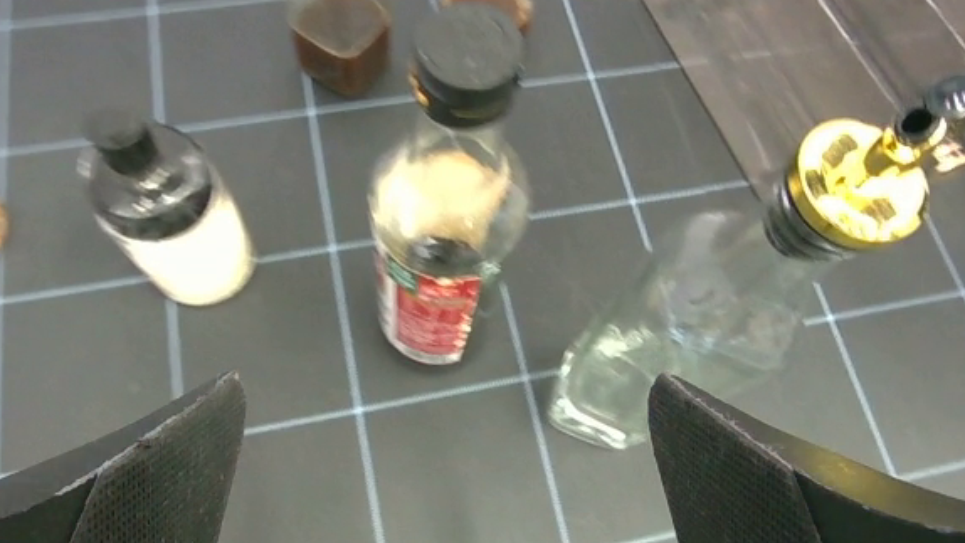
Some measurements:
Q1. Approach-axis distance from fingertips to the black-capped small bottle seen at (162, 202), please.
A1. Along the tool axis, the black-capped small bottle seen at (162, 202) sits beyond the tool tip by 16.0 cm.

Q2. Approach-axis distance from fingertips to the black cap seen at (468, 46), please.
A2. Along the tool axis, the black cap seen at (468, 46) sits beyond the tool tip by 9.4 cm.

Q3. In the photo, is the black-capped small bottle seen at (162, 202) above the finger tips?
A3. Yes.

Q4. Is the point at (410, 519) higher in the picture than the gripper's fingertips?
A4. No.

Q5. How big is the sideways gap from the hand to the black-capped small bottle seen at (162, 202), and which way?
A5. To be in line with the black-capped small bottle seen at (162, 202), the fingertips should slide 13.7 cm left.

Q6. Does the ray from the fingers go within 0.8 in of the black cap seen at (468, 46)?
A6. no

